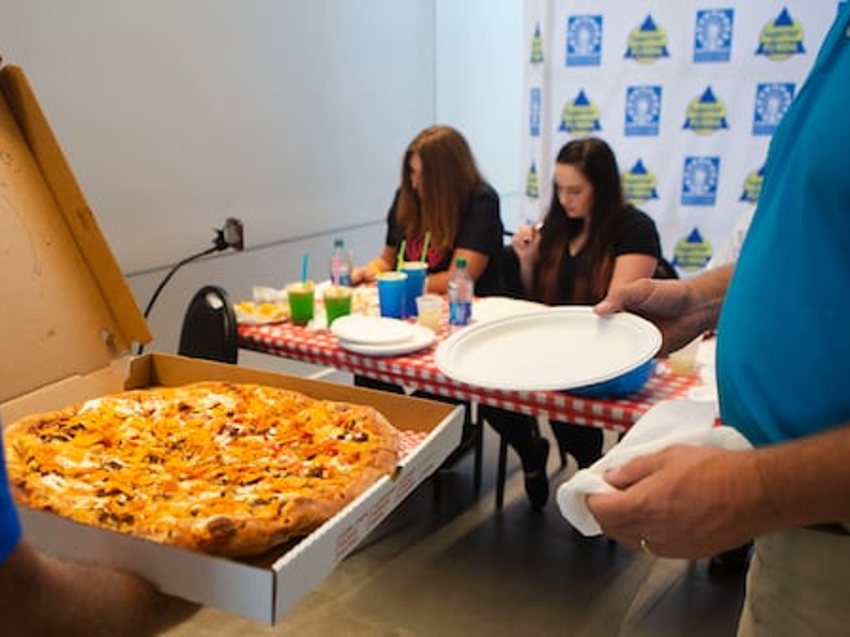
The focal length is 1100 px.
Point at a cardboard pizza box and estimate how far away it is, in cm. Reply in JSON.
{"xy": [97, 357], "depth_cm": 115.8}
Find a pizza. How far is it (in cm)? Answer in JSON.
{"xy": [202, 465], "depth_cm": 99.7}
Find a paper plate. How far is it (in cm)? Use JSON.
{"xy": [549, 349], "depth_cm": 140.8}
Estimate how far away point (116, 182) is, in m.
2.06
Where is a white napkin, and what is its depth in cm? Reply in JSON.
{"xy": [646, 442], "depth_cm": 90.6}
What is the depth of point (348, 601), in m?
1.68
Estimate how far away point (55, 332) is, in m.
1.12
